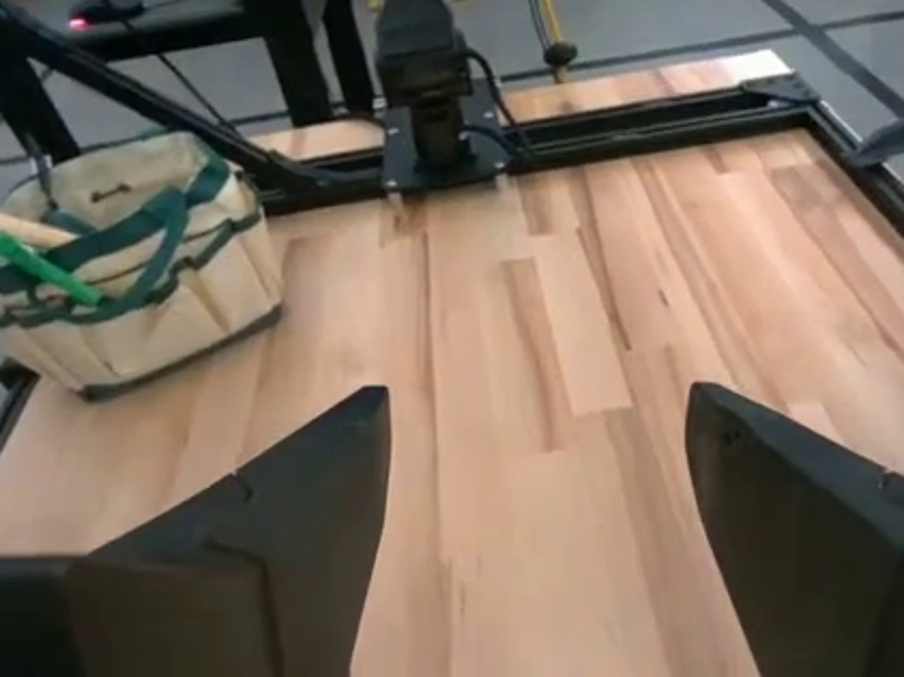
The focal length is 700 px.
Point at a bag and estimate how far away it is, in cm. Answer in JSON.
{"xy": [155, 203], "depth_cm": 46.9}
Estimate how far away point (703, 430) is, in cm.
10.1
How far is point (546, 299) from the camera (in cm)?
55.8
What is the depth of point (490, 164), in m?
0.676
